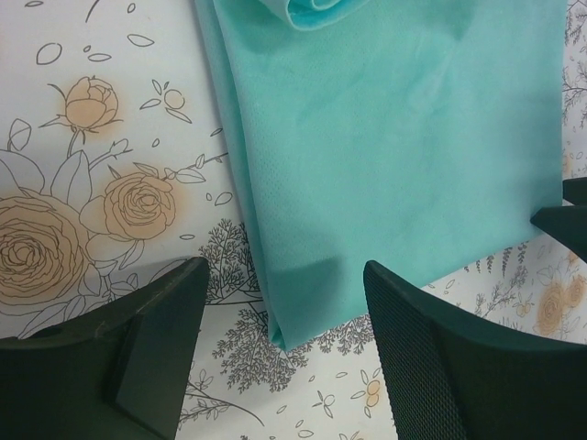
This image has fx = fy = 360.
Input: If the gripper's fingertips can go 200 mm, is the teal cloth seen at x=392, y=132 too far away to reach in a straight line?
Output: no
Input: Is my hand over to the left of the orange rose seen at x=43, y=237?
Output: no
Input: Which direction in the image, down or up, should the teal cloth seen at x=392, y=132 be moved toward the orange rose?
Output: down
